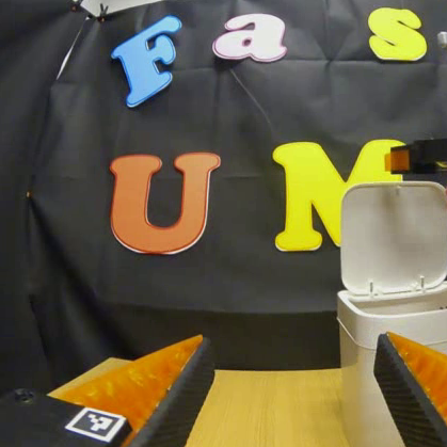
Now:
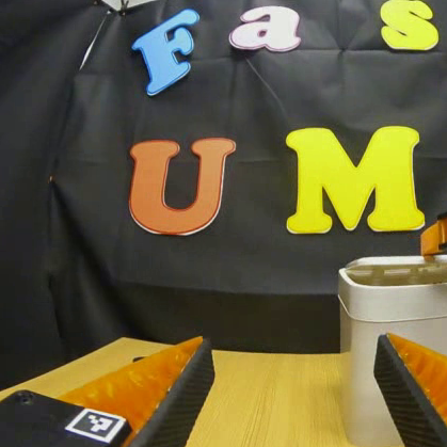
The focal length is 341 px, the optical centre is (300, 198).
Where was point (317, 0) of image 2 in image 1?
[303, 8]
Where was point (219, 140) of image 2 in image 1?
[203, 154]
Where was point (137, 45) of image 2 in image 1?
[116, 53]
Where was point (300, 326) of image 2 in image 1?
[296, 344]
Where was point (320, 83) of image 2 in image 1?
[307, 95]
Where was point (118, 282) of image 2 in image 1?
[103, 302]
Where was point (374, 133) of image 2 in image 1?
[363, 147]
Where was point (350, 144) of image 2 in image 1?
[338, 158]
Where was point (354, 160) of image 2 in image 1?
[343, 175]
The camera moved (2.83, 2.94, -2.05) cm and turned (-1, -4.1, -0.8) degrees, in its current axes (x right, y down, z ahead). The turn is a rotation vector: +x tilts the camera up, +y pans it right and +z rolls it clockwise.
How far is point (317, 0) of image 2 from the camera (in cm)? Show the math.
Same point in image 1: (303, 8)
Lens distortion: too large to triangulate
Estimated depth ~ 91.3 cm
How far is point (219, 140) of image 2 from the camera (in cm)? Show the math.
Same point in image 1: (203, 154)
Lens distortion: too large to triangulate
Estimated depth ~ 83.4 cm
